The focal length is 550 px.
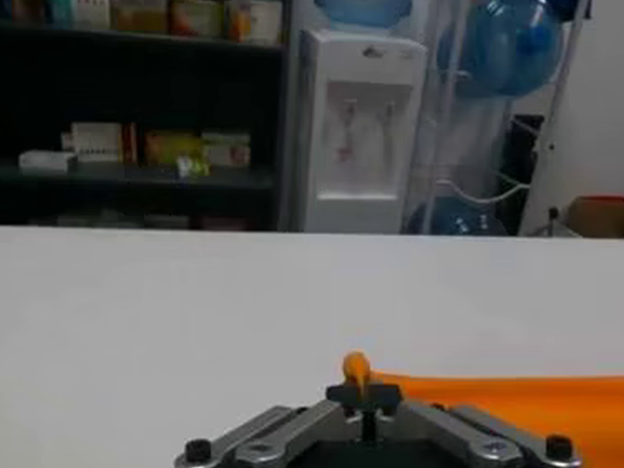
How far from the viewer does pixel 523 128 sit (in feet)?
5.871

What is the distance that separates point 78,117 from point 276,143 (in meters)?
0.602

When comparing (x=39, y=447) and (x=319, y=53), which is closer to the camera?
(x=39, y=447)

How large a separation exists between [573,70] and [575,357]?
5.897 ft

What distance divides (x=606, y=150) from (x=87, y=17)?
1802 millimetres

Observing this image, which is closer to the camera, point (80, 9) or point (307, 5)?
point (80, 9)

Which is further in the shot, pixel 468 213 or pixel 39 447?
pixel 468 213

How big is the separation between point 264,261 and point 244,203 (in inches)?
53.23

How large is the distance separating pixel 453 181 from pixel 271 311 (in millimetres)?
1674

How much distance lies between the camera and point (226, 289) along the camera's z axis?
1.383ft

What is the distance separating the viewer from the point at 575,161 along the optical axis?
2030 mm

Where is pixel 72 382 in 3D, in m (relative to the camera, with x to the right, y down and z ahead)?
(-0.139, 0.086, 0.317)

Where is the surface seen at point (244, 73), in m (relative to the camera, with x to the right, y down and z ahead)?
(-0.205, -0.490, 1.720)

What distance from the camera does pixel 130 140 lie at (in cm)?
167.3

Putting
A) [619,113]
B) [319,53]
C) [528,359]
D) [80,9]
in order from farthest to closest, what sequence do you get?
[619,113] > [80,9] > [319,53] > [528,359]

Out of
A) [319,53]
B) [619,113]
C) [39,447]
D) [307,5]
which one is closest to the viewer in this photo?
[39,447]

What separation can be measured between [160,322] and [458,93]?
1.558 m

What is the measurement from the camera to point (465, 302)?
43.0 centimetres

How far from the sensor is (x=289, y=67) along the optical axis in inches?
61.53

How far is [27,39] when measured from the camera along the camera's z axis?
160.4cm

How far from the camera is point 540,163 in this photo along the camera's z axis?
1.649 m

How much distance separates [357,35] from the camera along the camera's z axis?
1441 mm

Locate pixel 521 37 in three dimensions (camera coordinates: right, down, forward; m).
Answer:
(0.525, -0.489, 1.372)
